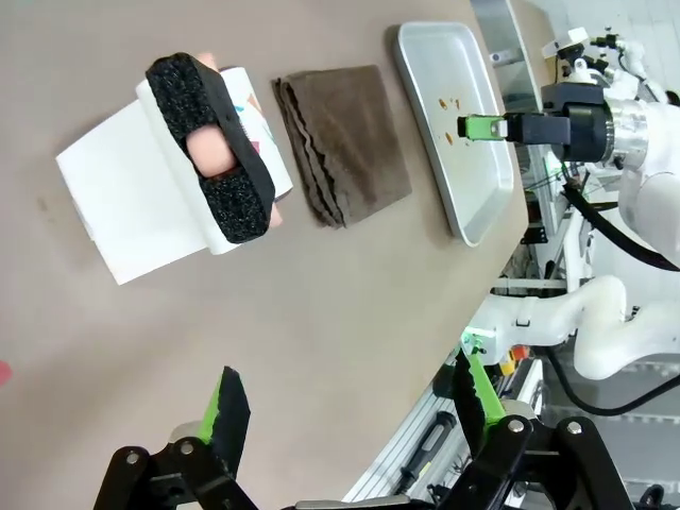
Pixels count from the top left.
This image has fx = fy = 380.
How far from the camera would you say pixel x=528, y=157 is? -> Relative to the camera, pixel x=528, y=157 sits at a depth of 1844 mm.
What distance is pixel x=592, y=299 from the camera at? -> The camera is separated from pixel x=592, y=299 by 780 mm.
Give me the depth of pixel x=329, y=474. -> From the look of it, pixel x=329, y=474 is 399 mm from the camera.
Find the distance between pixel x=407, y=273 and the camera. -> The depth at pixel x=407, y=273 is 499 mm.
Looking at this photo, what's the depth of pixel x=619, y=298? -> Along the camera's viewing axis, pixel x=619, y=298 is 758 mm out.
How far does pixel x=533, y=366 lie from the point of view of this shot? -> The depth of pixel x=533, y=366 is 1188 mm.
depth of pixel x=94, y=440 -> From the viewpoint of this photo, pixel x=94, y=440 is 220 mm away.
